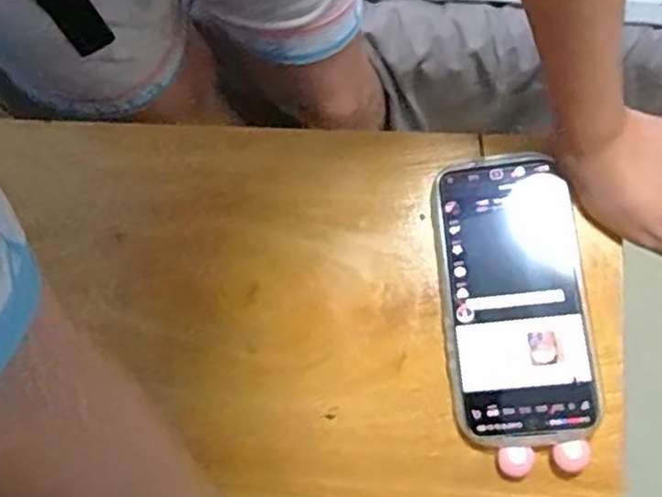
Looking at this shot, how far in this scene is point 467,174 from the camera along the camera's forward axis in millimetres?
436

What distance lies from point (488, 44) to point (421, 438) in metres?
0.565

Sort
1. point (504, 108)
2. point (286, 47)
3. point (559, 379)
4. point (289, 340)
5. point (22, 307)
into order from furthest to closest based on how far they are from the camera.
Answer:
point (504, 108) > point (286, 47) > point (289, 340) > point (559, 379) > point (22, 307)

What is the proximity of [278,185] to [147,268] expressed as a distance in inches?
3.92

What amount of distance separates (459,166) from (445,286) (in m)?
0.077

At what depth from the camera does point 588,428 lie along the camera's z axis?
1.290ft

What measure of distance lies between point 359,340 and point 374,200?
0.292ft

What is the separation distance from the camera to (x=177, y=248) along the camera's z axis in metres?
0.463

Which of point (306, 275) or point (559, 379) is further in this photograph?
point (306, 275)

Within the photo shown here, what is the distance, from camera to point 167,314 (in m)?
0.450

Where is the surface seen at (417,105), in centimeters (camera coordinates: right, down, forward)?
(11.5, -18.8, 91.7)

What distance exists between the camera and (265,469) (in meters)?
0.424

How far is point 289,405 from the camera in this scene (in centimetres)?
43.1

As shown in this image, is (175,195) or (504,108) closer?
(175,195)

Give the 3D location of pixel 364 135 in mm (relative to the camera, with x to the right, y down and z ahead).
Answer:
(23, -74, 460)

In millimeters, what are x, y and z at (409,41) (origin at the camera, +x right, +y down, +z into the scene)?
(96, -250, 839)

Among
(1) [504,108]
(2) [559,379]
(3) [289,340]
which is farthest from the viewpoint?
(1) [504,108]

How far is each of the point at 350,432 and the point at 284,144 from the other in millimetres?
189

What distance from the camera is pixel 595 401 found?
395 millimetres

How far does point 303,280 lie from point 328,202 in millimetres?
53

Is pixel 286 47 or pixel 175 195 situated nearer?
pixel 175 195

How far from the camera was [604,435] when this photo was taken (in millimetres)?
402

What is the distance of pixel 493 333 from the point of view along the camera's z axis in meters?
0.412
